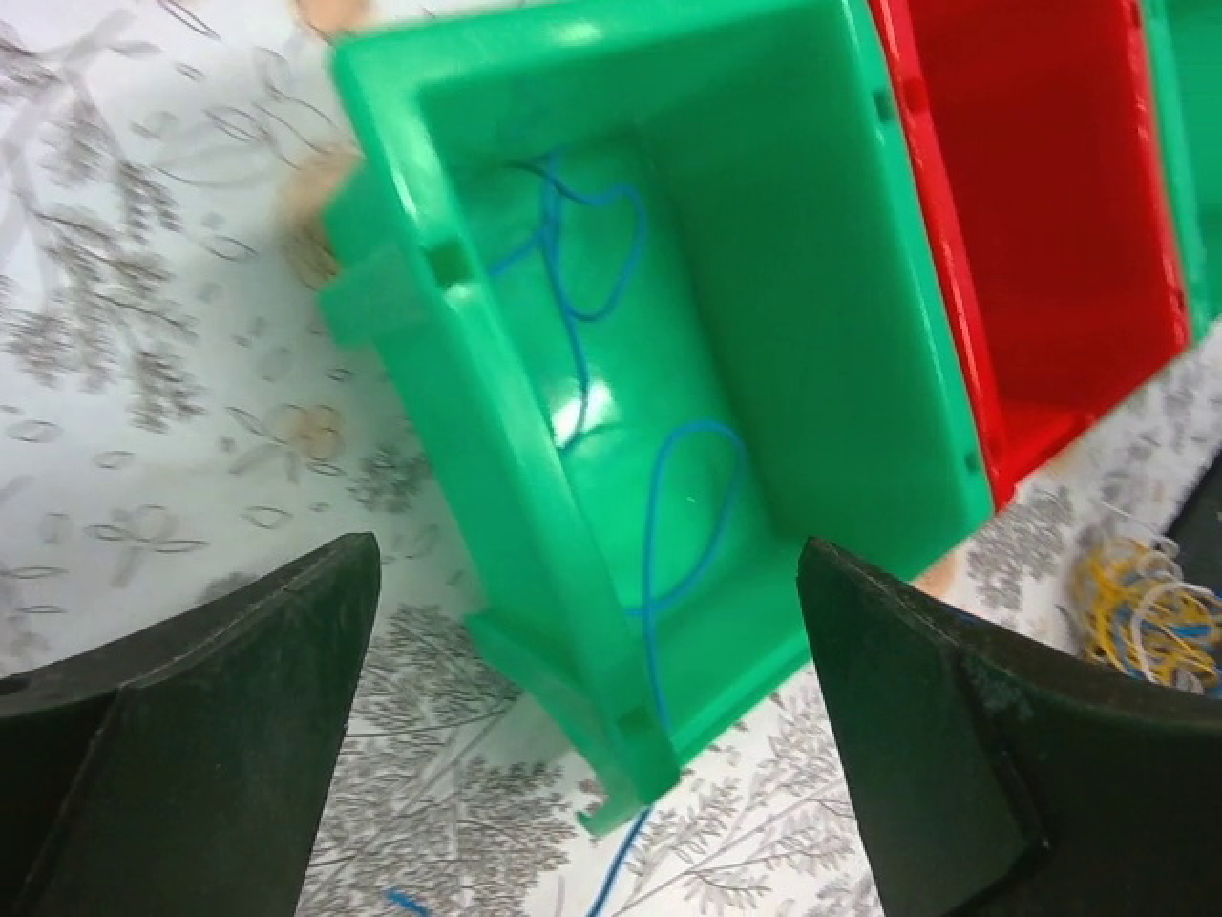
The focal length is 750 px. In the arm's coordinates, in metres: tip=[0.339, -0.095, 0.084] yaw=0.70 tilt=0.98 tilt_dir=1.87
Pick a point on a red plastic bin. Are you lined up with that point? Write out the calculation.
Red plastic bin: pixel (1024, 96)
Going straight down, the gripper lands at: (493, 533)
Offset right in the image ≈ 0.173 m
Offset up in the image ≈ 0.140 m
Image right, in the arm's axes = (cos(yaw), sin(yaw)) = (cos(0.70), sin(0.70)) = (0.765, 0.644)
Image up, in the arm's axes = (-sin(yaw), cos(yaw)) = (-0.644, 0.765)
Move = offset right × image right + offset up × image up = 0.173 × (0.765, 0.644) + 0.140 × (-0.644, 0.765) = (0.042, 0.219) m
New position = tip + move = (0.339, -0.095) + (0.042, 0.219) = (0.381, 0.124) m
Length of the move = √(0.042² + 0.219²) = 0.223 m
Lined up (within 0.02 m)? 0.223 ≥ 0.02, so no
